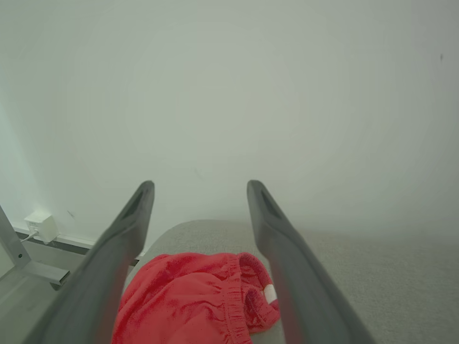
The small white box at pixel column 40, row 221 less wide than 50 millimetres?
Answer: No
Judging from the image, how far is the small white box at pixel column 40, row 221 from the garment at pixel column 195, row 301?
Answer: 811 millimetres
